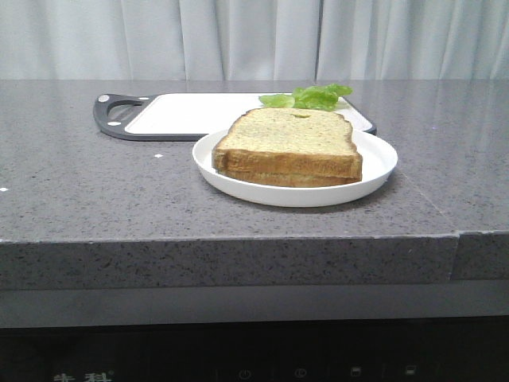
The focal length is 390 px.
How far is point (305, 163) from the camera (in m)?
0.295
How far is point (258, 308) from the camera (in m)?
0.310
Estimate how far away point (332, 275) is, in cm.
27.4
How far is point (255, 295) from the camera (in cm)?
30.4
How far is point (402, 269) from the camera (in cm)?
27.4
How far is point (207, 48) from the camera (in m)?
0.813
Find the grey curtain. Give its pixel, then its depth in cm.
(40, 40), 81.6 cm
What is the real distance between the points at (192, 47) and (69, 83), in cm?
28.7
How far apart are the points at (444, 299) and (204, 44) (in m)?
0.679
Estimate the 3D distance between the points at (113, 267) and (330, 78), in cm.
70.2
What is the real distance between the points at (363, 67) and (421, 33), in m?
0.151
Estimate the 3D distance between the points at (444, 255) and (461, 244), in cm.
1.4
